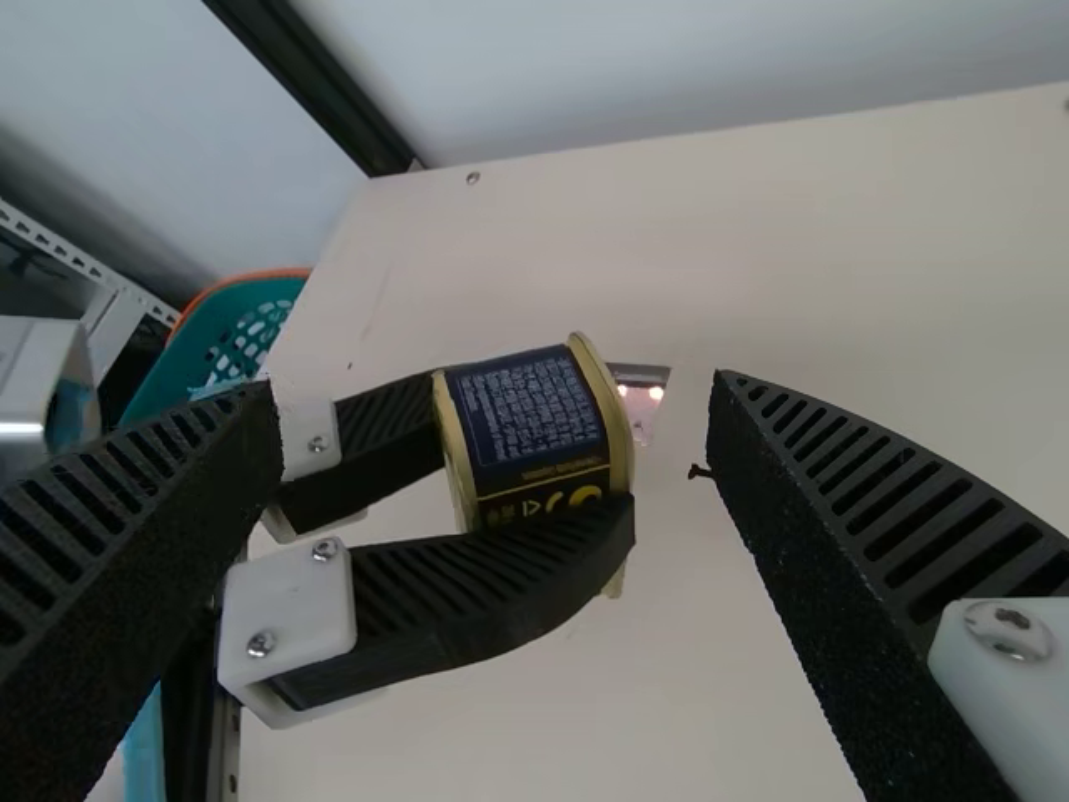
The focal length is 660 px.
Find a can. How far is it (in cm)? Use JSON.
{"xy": [531, 421], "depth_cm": 17.9}
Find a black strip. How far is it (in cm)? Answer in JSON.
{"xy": [276, 34], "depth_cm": 55.8}
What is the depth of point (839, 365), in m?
0.354
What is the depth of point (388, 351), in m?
0.548
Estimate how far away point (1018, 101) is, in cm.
37.2
